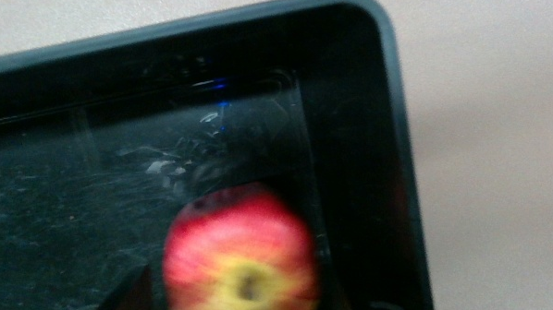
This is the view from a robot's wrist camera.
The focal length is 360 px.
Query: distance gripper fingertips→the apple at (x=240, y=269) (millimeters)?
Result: 40 millimeters
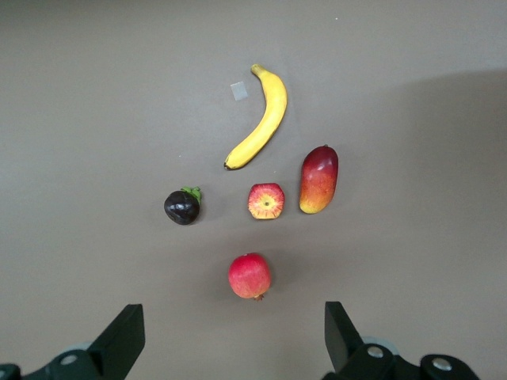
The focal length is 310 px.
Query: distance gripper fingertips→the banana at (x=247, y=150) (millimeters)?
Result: 393 millimeters
